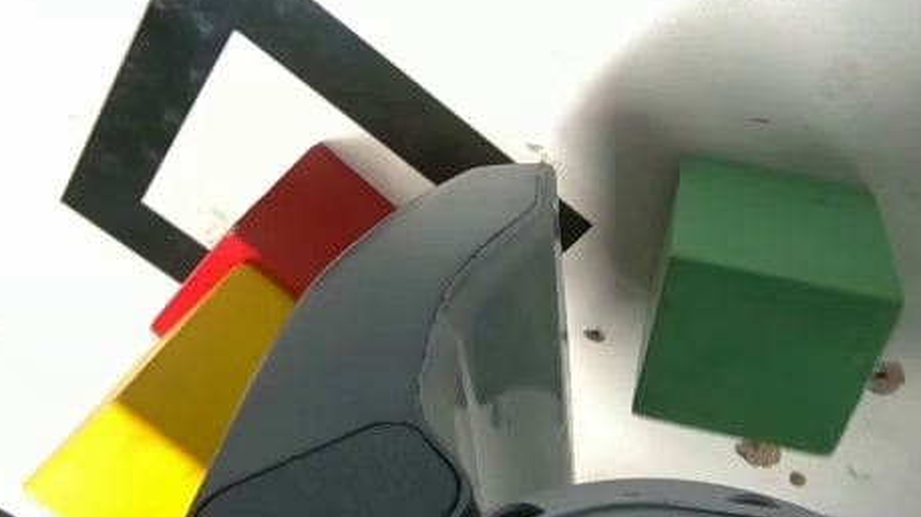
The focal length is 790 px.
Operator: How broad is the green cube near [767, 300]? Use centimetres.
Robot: 4.1
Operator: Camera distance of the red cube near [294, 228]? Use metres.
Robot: 0.163
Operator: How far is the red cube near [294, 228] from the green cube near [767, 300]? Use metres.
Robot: 0.095
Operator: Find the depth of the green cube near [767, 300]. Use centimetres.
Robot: 13.5
